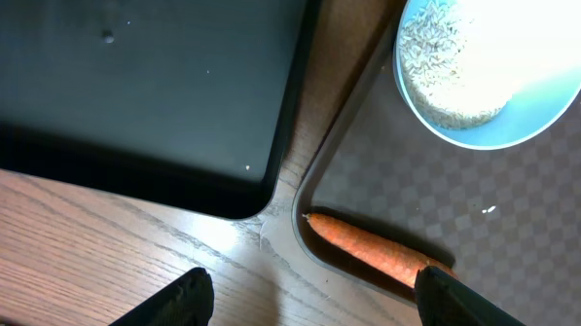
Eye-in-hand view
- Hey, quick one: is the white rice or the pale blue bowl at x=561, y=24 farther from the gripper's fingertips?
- The pale blue bowl.
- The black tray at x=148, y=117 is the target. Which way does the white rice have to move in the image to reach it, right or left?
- Left.
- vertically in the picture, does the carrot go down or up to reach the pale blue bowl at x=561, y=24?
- Up.
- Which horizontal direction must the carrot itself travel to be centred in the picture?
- Left.
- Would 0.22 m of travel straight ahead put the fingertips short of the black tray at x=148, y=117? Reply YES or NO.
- NO.
